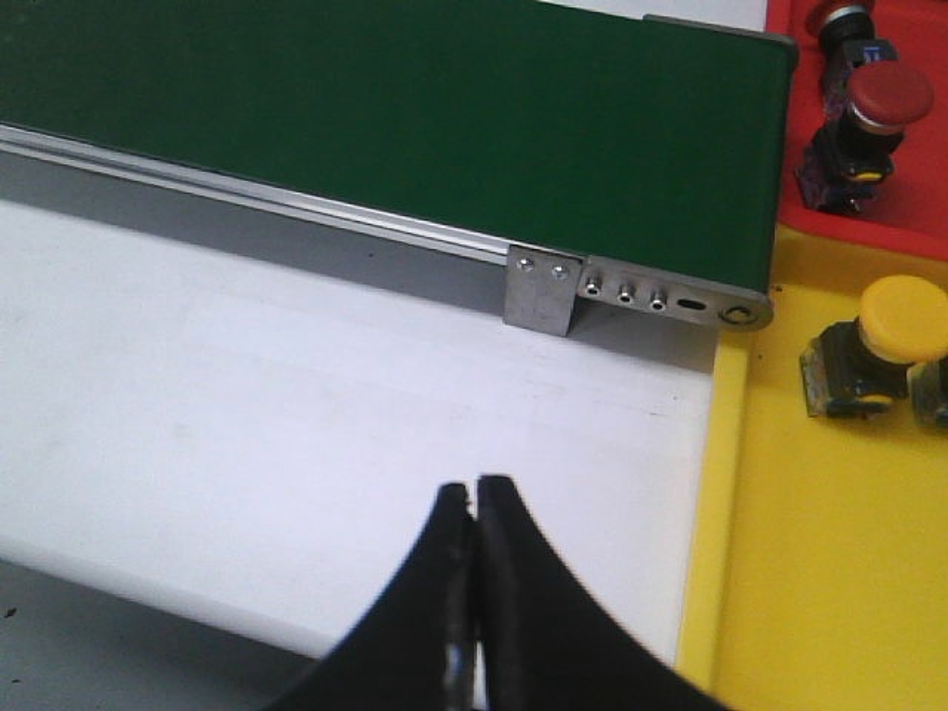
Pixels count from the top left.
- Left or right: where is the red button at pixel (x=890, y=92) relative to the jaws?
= right
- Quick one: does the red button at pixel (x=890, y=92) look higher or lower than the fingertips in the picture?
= higher
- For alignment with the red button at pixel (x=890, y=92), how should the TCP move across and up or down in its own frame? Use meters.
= 0.191 right, 0.058 up
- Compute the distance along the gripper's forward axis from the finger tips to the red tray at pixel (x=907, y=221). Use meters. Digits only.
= 0.299
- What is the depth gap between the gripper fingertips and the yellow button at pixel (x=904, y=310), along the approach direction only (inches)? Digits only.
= 6.9
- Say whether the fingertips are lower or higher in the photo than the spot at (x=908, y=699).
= higher
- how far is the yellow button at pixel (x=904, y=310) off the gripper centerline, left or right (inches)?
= 6.5 right
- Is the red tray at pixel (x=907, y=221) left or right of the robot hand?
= right
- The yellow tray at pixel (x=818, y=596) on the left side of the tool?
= nope
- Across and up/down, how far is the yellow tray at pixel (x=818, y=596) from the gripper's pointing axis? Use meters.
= 0.144 right, 0.141 down
